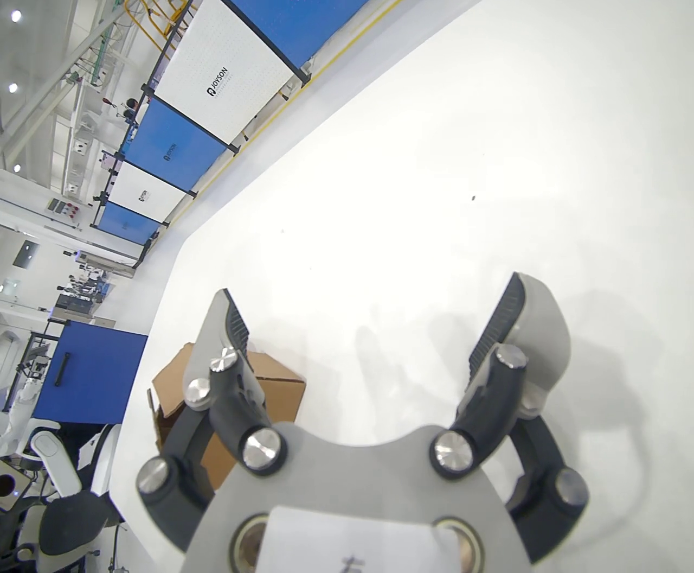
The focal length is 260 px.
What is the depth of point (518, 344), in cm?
8.0
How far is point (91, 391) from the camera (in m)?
0.991
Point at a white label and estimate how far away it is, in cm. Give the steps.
Position in the image: (307, 542)
Edge pixels: (263, 539), (456, 539)
Size in pixels = 456 - 263 = 193 px
Physical size ~ 3.5 cm
Distance = focal length * physical size / size in pixels = 260 * 3.5 / 193 = 4.7 cm
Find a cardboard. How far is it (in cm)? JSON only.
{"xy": [283, 387], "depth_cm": 20.3}
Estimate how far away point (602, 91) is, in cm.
15.6
